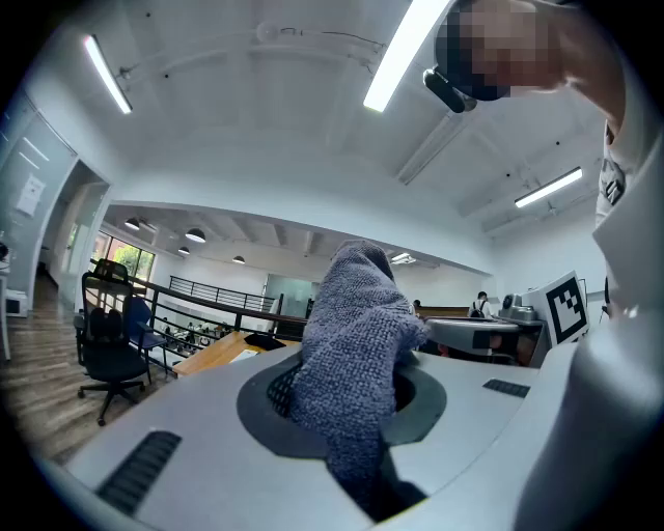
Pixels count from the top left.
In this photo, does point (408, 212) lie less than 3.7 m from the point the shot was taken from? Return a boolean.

true

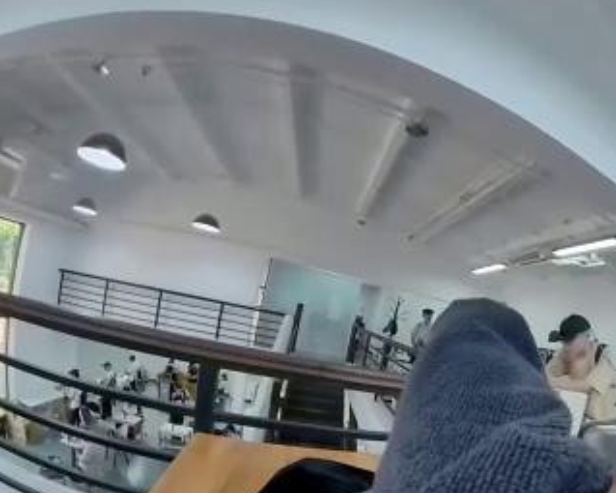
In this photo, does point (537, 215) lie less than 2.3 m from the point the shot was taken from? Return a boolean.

false

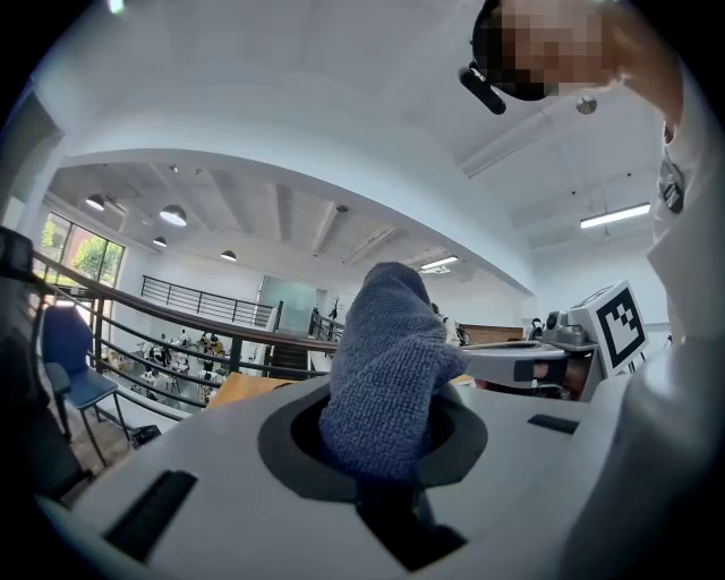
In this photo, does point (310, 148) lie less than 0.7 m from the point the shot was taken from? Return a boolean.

false

